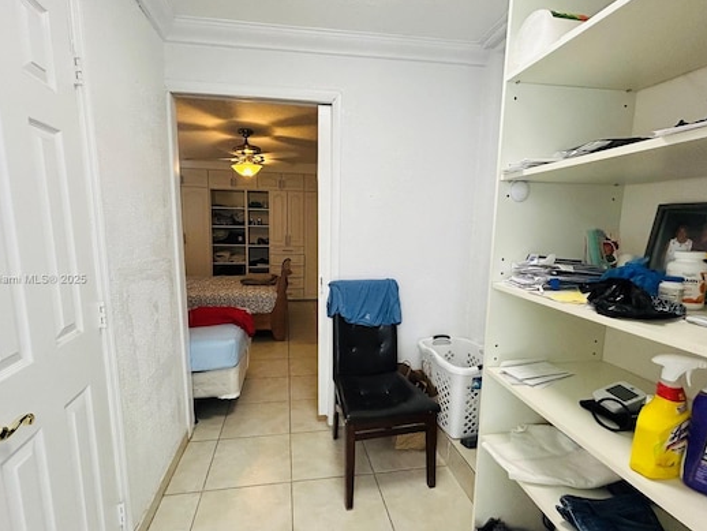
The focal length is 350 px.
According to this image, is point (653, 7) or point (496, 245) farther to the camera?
point (496, 245)

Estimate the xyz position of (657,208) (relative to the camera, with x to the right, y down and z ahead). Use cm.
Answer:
(94, -18, 113)

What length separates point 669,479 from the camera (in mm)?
740

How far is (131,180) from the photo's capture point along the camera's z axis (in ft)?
4.88

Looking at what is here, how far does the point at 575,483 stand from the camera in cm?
107

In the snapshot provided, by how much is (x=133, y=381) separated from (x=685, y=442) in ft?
5.87

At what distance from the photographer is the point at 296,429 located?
234 cm

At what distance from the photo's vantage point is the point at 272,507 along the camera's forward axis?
5.51 feet

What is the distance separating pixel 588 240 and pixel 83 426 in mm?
1803

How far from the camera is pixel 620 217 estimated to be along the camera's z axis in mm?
1274

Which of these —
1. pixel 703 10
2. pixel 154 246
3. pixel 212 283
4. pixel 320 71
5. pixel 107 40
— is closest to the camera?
pixel 703 10

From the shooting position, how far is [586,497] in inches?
41.5

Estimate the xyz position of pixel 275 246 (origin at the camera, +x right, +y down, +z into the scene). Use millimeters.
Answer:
(-1420, -332, 6396)

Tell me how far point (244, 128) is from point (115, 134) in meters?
2.70

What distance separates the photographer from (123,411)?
4.46 ft

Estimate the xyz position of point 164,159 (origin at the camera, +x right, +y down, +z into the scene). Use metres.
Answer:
(-1.02, -0.57, 1.91)

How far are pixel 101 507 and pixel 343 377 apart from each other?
1219 millimetres

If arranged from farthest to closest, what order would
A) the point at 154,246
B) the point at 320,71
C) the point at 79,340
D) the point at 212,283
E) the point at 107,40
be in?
the point at 212,283 → the point at 320,71 → the point at 154,246 → the point at 107,40 → the point at 79,340

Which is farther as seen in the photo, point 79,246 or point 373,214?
point 373,214

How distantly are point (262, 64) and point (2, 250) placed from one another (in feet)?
5.56

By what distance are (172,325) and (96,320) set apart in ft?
2.67

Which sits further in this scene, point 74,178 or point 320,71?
point 320,71

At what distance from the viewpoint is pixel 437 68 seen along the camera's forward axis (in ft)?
7.29
